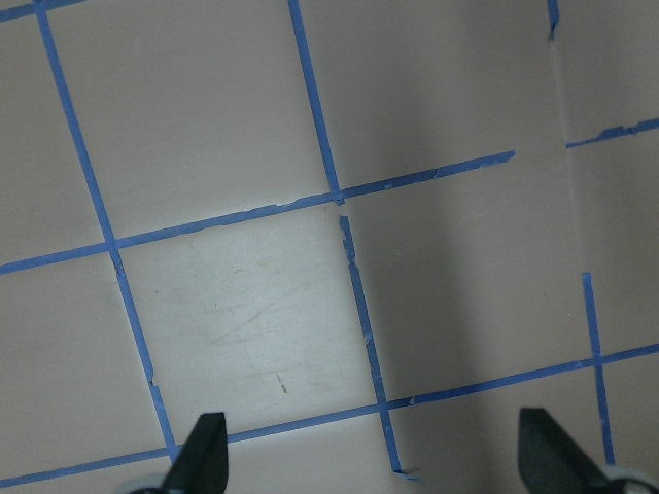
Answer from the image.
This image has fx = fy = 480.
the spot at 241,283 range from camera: 50.8 centimetres
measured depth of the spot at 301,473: 54.6 centimetres
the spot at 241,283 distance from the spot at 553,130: 35.8 centimetres
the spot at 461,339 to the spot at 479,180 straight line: 17.1 centimetres
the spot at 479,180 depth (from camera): 49.1 centimetres
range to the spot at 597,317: 51.7 centimetres
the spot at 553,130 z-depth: 48.3 centimetres
